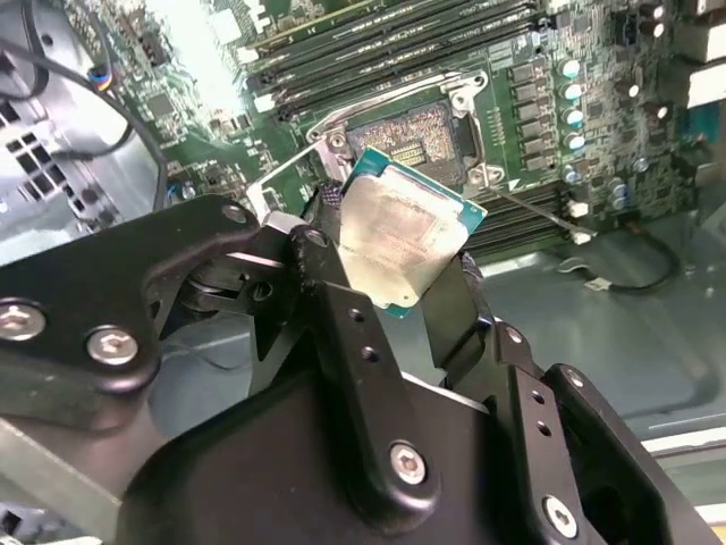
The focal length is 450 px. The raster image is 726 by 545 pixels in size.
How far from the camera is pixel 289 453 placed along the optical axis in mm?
62

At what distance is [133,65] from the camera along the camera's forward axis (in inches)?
9.29

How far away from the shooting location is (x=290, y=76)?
235 millimetres

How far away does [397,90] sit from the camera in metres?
0.240

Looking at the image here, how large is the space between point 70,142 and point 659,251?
358 millimetres

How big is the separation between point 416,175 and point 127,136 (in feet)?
0.667

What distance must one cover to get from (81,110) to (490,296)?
0.272 meters

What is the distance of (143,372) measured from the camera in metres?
0.060

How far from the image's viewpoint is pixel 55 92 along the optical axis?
0.843ft

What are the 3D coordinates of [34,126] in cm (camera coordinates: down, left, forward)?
(-8.5, 19.4, 26.4)

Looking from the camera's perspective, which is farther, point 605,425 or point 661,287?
point 661,287

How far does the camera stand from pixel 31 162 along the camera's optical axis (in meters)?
0.257

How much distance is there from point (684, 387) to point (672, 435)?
0.030 meters

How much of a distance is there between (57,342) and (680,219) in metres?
0.324

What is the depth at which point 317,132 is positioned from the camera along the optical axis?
25.5 centimetres

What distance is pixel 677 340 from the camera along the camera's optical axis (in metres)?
0.217

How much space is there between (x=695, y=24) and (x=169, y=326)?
0.258m

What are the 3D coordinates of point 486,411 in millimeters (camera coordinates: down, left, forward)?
(29, -26, 93)

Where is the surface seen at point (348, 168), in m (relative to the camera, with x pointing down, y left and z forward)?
(-0.059, 0.007, 0.260)

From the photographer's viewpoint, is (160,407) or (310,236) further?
(160,407)

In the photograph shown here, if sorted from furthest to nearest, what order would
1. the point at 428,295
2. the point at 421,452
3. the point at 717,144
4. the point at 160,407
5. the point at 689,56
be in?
1. the point at 160,407
2. the point at 717,144
3. the point at 689,56
4. the point at 428,295
5. the point at 421,452

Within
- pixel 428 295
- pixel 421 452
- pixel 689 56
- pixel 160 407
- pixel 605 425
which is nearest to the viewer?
pixel 421 452
